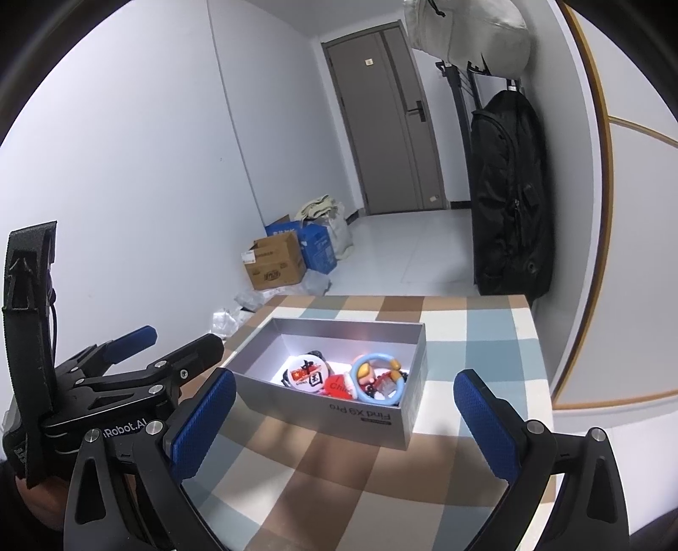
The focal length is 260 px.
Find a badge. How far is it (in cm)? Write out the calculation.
Position in the image: (307, 371)
Endpoints: (291, 365), (324, 383)
Size in the image = √((324 - 291)² + (383 - 365)²) = 38 px
Actual size ≈ 3.9 cm
Depth = focal length × actual size / size in the image = 260 × 3.9 / 38 = 26.7 cm
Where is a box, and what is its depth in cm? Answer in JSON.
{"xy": [360, 418], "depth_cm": 17.7}
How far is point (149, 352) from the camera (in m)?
0.820
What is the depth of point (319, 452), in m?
0.200
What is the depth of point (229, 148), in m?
1.141
